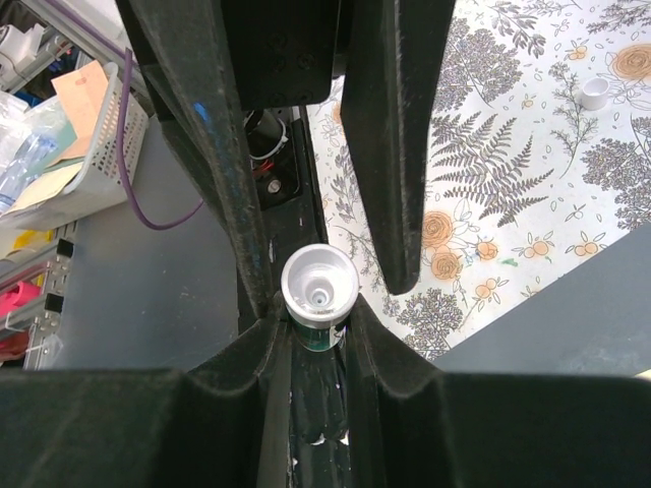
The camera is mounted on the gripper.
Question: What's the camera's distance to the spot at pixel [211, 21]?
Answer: 8.2 cm

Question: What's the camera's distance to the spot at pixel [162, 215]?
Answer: 63.0 cm

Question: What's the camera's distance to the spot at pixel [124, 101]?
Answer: 42.3 cm

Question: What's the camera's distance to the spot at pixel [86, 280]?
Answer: 67.0 cm

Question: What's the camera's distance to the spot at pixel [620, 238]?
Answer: 31.6 cm

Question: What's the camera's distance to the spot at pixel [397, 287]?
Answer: 10.5 cm

